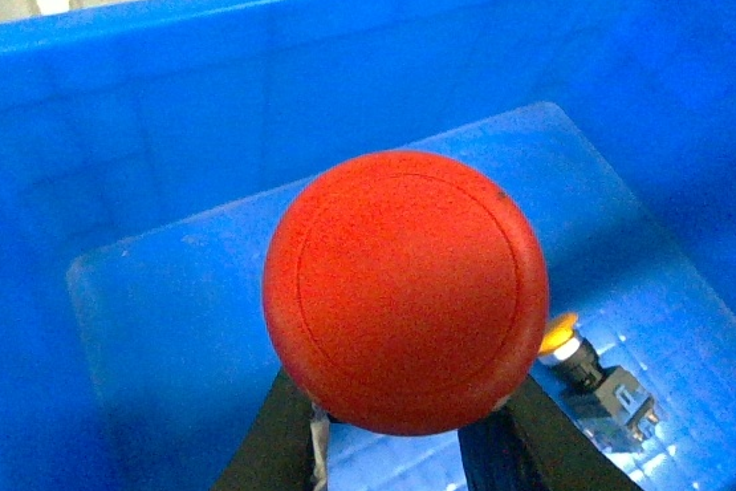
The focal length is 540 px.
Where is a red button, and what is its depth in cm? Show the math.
Position in the image: (406, 289)
Endpoints: (263, 293), (548, 293)
Span in pixels = 548 - 263 = 285 px
Actual span ≈ 3.6 cm
Distance from the camera = focal length · actual span / span in pixels = 540 · 3.6 / 285 = 6.8 cm
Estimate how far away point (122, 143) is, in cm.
25.4
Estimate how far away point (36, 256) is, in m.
0.260
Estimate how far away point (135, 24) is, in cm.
20.6
